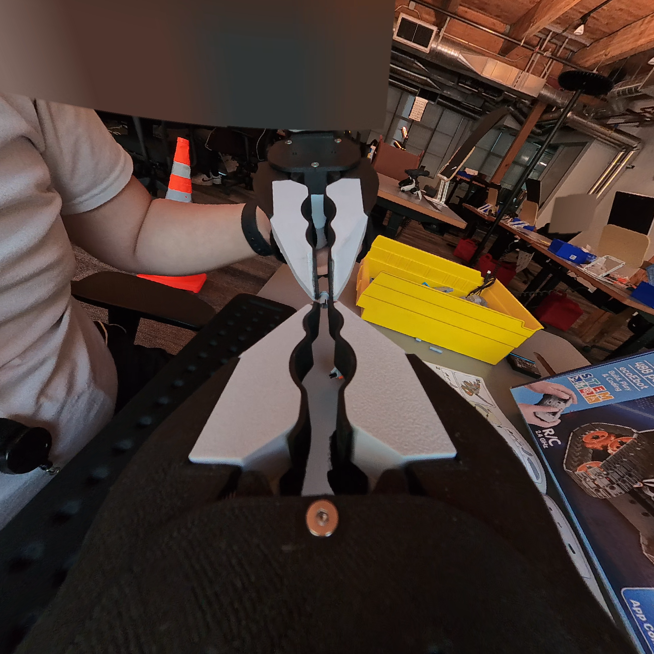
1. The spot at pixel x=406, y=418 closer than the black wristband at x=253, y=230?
Yes.
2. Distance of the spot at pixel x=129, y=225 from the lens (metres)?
Close to 0.332 metres.
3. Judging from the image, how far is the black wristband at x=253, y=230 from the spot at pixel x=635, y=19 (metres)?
Somewhere around 7.026 metres.
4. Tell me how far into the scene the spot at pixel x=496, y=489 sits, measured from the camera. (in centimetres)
Looks like 5.8 centimetres.
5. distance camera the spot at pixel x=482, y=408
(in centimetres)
Its depth is about 38.5 centimetres.
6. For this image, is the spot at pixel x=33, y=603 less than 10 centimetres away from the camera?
No.
